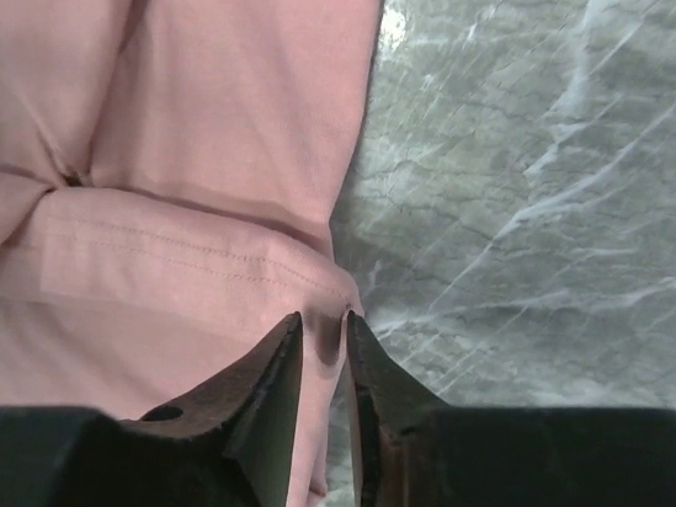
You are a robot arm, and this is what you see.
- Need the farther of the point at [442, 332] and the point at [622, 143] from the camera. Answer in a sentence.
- Between the point at [442, 332] and the point at [622, 143], the one lying at greater depth is the point at [442, 332].
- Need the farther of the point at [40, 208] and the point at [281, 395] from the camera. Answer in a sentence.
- Between the point at [40, 208] and the point at [281, 395], the one lying at greater depth is the point at [40, 208].
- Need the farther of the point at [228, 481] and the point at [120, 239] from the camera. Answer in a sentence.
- Between the point at [228, 481] and the point at [120, 239], the one lying at greater depth is the point at [120, 239].
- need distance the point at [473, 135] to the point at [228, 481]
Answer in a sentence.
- Taking depth into account, the point at [473, 135] and the point at [228, 481] are 12.9 centimeters apart.
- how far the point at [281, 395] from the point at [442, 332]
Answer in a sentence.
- A straight line from the point at [281, 395] to the point at [442, 332] would be 8.6 centimeters long.
